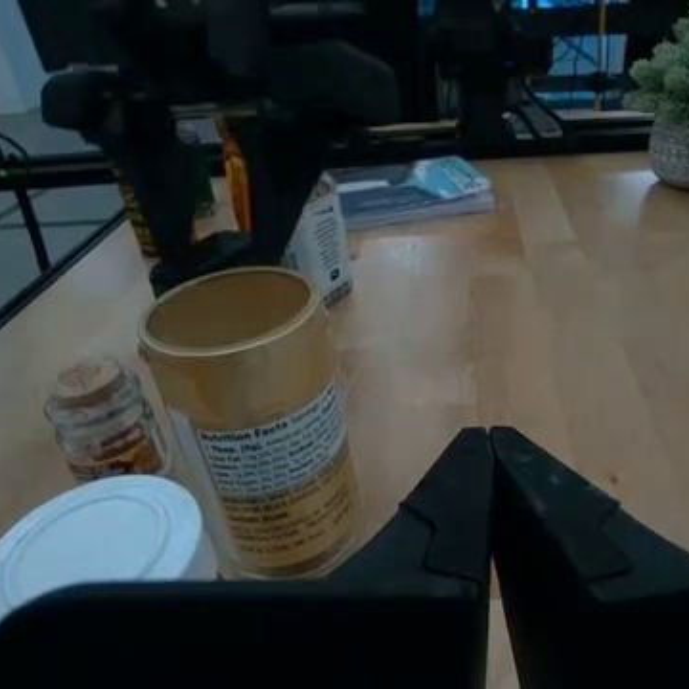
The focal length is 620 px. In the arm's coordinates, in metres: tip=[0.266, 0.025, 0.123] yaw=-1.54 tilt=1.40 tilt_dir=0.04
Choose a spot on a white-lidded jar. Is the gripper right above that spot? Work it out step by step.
White-lidded jar: pixel (90, 555)
Where the gripper would land: below the image
Gap right in the image ≈ -0.080 m
Gap up in the image ≈ 0.000 m
Image right, in the arm's axes = (cos(yaw), sin(yaw)) = (cos(-1.54), sin(-1.54)) = (0.031, -1.000)
Image up, in the arm's axes = (-sin(yaw), cos(yaw)) = (1.000, 0.031)
Move = gap right · image right + gap up · image up = -0.080 · (0.031, -1.000) + 0.000 · (1.000, 0.031) = (-0.002, 0.080) m
New position = tip + move = (0.266, 0.025) + (-0.002, 0.080) = (0.264, 0.105) m
Length of the move = √((-0.002)² + 0.080²) = 0.080 m
Lined up (within 0.02 m)? 0.080 ≥ 0.02, so no
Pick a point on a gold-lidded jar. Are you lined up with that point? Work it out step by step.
Gold-lidded jar: pixel (244, 441)
Where the gripper would land: below the image
Gap right in the image ≈ -0.072 m
Gap up in the image ≈ 0.069 m
Image right, in the arm's axes = (cos(yaw), sin(yaw)) = (cos(-1.54), sin(-1.54)) = (0.031, -1.000)
Image up, in the arm's axes = (-sin(yaw), cos(yaw)) = (1.000, 0.031)
Move = gap right · image right + gap up · image up = -0.072 · (0.031, -1.000) + 0.069 · (1.000, 0.031) = (0.067, 0.074) m
New position = tip + move = (0.266, 0.025) + (0.067, 0.074) = (0.333, 0.099) m
Length of the move = √(0.067² + 0.074²) = 0.100 m
Lined up (within 0.02 m)? 0.100 ≥ 0.02, so no
